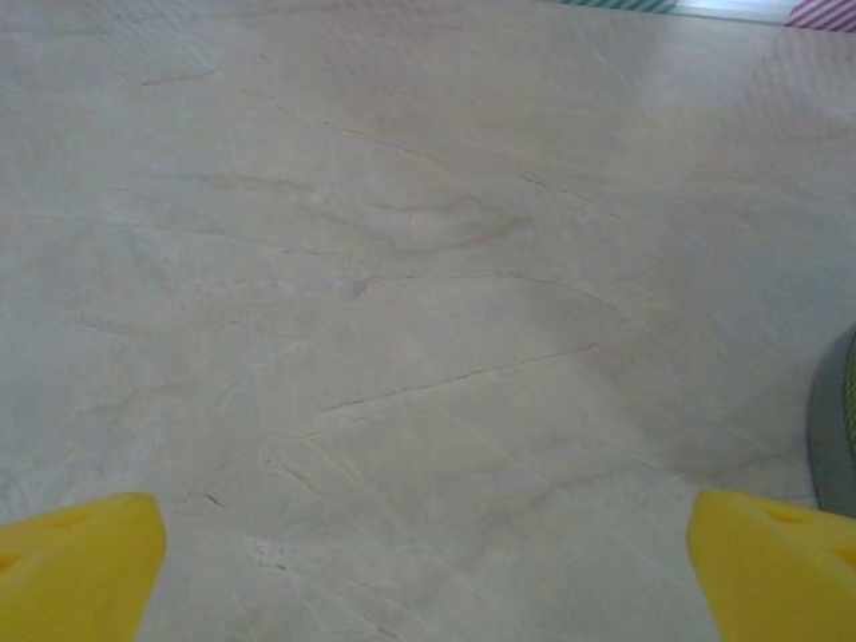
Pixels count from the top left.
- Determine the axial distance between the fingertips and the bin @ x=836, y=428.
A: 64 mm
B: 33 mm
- A
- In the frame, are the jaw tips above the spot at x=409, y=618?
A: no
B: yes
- B
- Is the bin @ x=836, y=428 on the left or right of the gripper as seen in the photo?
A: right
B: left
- A
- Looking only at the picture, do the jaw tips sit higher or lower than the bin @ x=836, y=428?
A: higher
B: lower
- B
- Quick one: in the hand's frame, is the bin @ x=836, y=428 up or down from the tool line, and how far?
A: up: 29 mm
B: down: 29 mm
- B
